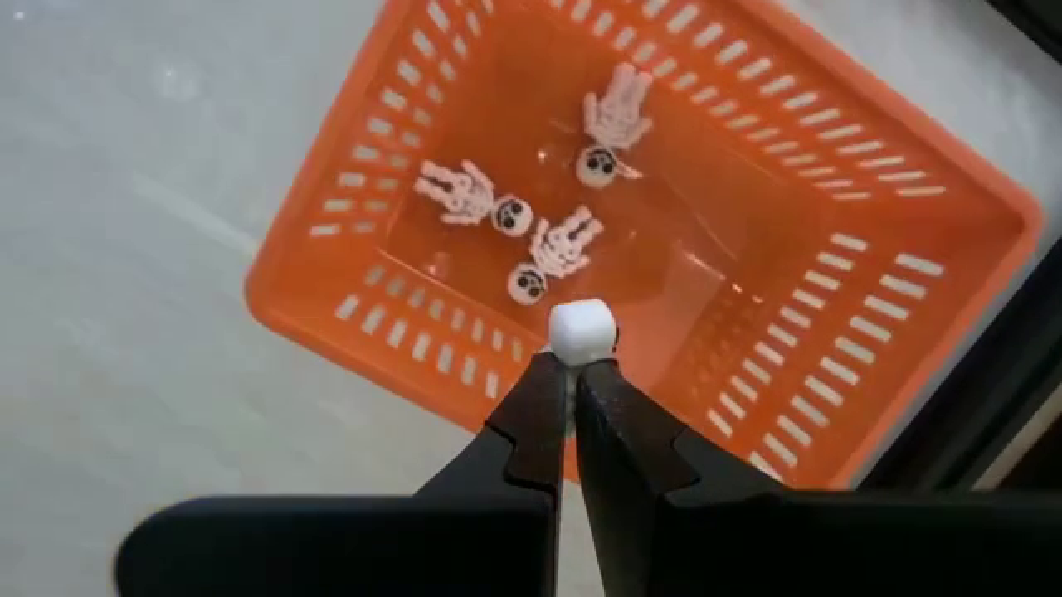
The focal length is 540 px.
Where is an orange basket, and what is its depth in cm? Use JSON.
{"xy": [930, 249], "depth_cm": 14.3}
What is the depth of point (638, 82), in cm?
15.3
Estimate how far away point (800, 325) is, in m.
0.170
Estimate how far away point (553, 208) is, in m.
0.167
